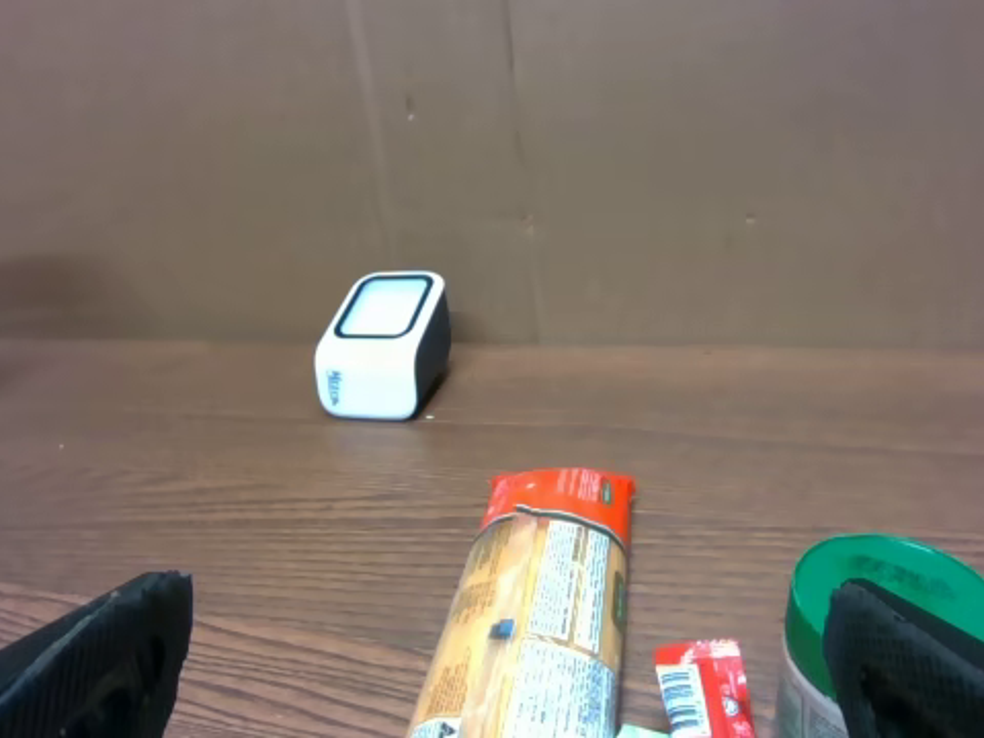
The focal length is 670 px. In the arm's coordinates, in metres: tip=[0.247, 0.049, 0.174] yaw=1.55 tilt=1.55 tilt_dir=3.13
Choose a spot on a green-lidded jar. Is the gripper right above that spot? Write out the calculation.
Green-lidded jar: pixel (935, 581)
Where the gripper would land: below the image
Gap right in the image ≈ 0.135 m
Gap up in the image ≈ 0.101 m
Image right, in the arm's axes = (cos(yaw), sin(yaw)) = (cos(1.55), sin(1.55)) = (0.021, 1.000)
Image up, in the arm's axes = (-sin(yaw), cos(yaw)) = (-1.000, 0.021)
Move = gap right × image right + gap up × image up = 0.135 × (0.021, 1.000) + 0.101 × (-1.000, 0.021) = (-0.098, 0.137) m
New position = tip + move = (0.247, 0.049) + (-0.098, 0.137) = (0.149, 0.186) m
Distance to move = √((-0.098)² + 0.137²) = 0.168 m
Lined up (within 0.02 m)? 0.168 ≥ 0.02, so no
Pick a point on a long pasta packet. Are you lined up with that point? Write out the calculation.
Long pasta packet: pixel (538, 613)
Where the gripper would land: below the image
Gap right in the image ≈ -0.004 m
Gap up in the image ≈ 0.145 m
Image right, in the arm's axes = (cos(yaw), sin(yaw)) = (cos(1.55), sin(1.55)) = (0.021, 1.000)
Image up, in the arm's axes = (-sin(yaw), cos(yaw)) = (-1.000, 0.021)
Move = gap right × image right + gap up × image up = -0.004 × (0.021, 1.000) + 0.145 × (-1.000, 0.021) = (-0.145, -0.001) m
New position = tip + move = (0.247, 0.049) + (-0.145, -0.001) = (0.102, 0.048) m
Distance to move = √((-0.145)² + (-0.001)²) = 0.145 m
Lined up (within 0.02 m)? 0.145 ≥ 0.02, so no
